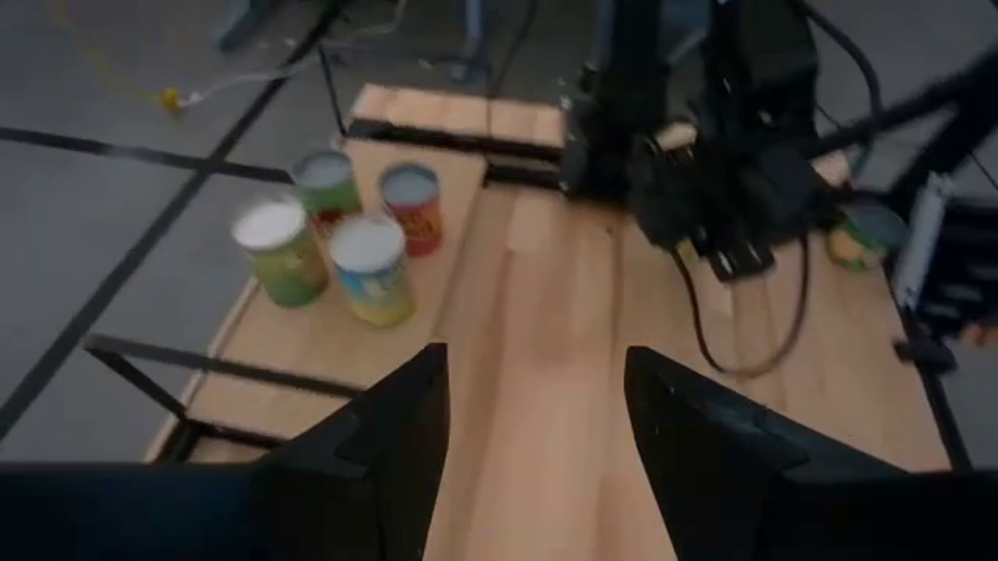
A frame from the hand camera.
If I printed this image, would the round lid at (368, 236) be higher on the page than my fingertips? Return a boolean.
true

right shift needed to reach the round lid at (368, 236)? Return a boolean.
false

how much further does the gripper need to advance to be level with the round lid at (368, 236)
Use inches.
approximately 14 inches

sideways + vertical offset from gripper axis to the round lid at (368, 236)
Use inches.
5 inches to the left, 2 inches down

